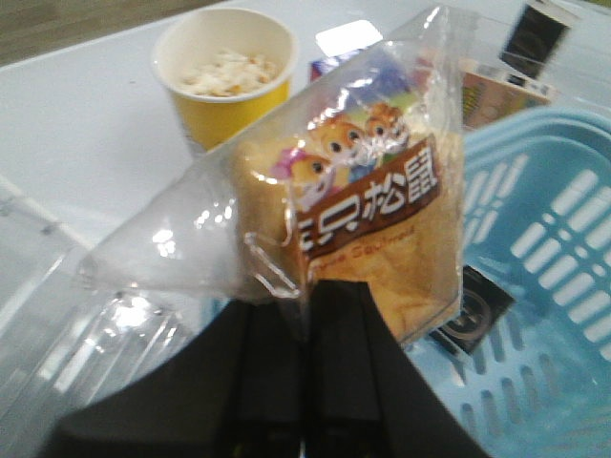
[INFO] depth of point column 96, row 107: 24.0 inches
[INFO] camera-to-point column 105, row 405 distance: 2.7 inches
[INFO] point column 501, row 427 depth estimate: 15.4 inches
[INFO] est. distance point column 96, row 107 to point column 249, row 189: 22.9 inches
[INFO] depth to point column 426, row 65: 5.0 inches
